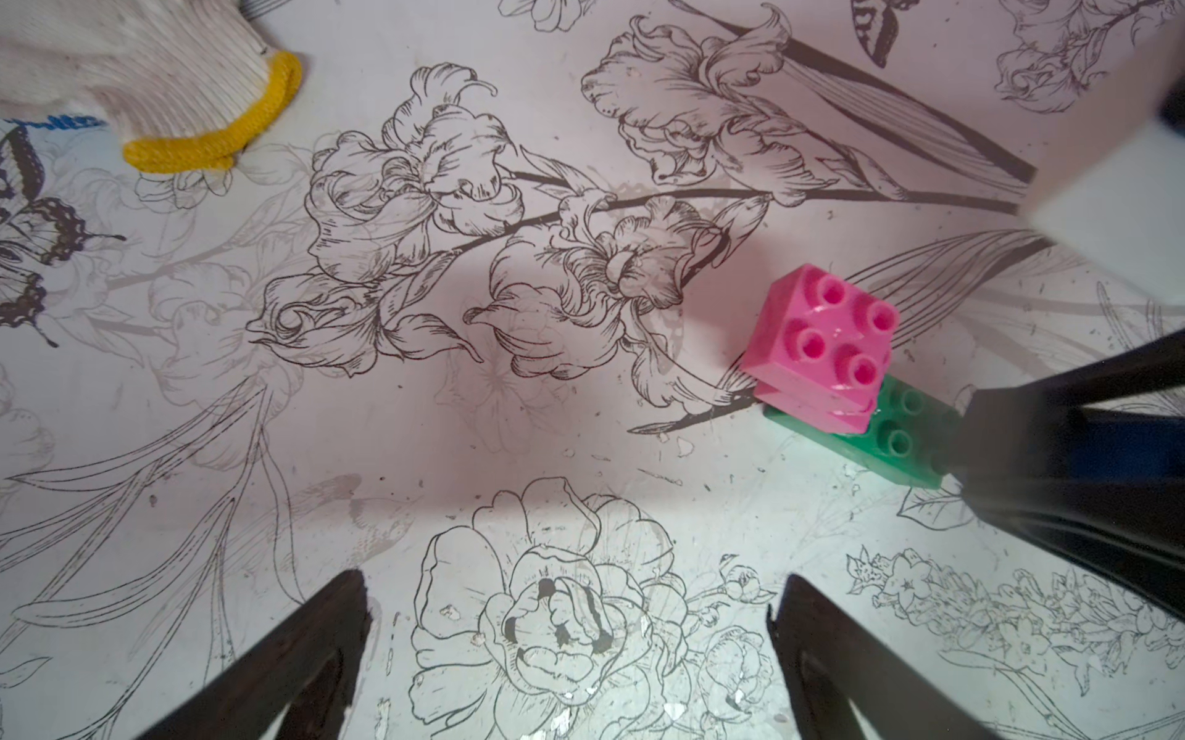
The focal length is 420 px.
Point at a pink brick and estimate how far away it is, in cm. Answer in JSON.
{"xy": [833, 422], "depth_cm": 13.9}
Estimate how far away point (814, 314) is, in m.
0.121
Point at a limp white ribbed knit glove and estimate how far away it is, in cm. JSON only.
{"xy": [166, 68], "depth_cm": 16.6}
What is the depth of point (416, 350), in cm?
17.0
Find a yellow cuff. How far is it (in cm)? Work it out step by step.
Location: (199, 152)
Edges: (149, 173), (301, 81)
Size in the image = sqrt((301 - 149)^2 + (173 - 81)^2) = 178 px
Physical size ≈ 6.7 cm
Depth = focal length * physical size / size in the image = 420 * 6.7 / 178 = 15.8 cm
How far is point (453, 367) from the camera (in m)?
0.170
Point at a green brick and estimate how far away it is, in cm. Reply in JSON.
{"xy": [903, 445], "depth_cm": 15.7}
